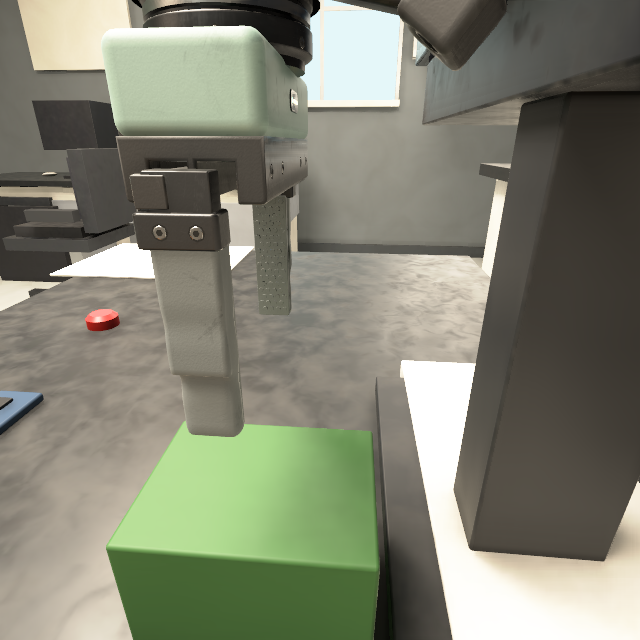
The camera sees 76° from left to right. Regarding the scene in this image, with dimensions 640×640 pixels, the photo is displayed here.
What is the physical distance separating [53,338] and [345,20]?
371.5 centimetres

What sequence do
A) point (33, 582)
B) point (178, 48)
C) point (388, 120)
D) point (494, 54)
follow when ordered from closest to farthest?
point (178, 48) → point (494, 54) → point (33, 582) → point (388, 120)

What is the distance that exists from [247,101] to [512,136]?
4.10 meters

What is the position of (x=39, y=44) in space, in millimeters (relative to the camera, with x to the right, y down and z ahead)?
(-2441, -2398, 3542)

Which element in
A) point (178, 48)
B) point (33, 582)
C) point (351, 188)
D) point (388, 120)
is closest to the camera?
point (178, 48)

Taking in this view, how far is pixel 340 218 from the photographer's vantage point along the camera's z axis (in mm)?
3939

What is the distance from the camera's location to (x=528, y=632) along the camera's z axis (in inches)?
8.21

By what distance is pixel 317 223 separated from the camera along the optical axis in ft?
13.05

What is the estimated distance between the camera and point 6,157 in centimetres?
399.9

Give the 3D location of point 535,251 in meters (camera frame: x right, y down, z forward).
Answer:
(0.093, -0.030, 0.176)

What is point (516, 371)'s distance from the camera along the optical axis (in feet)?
0.65

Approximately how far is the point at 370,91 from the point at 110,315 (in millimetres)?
3556

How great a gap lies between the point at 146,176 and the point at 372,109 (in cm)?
390.3

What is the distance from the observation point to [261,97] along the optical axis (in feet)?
0.39

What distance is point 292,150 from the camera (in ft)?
0.57

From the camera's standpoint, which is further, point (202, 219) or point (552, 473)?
point (552, 473)

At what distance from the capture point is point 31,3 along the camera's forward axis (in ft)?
11.24

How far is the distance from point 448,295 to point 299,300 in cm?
26.9

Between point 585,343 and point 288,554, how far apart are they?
0.542 ft

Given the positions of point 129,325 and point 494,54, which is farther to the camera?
point 129,325

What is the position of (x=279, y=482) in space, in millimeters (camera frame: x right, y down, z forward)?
(-21, 84, 211)

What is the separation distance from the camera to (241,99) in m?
0.12

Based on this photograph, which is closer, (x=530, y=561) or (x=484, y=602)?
(x=484, y=602)
